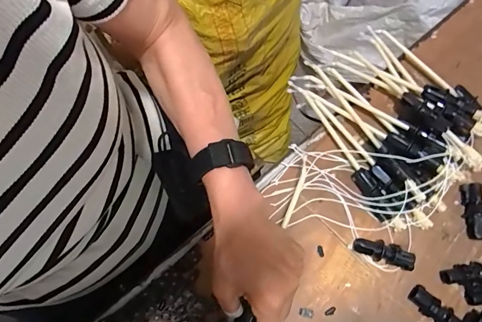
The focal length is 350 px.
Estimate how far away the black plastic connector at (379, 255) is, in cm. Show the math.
Edges: (352, 242), (415, 261)
Physical size ≈ 7.5 cm
Size in pixels = √((415 - 352)² + (261 - 242)²) = 66 px
Depth = focal length × physical size / size in pixels = 350 × 7.5 / 66 = 39.8 cm
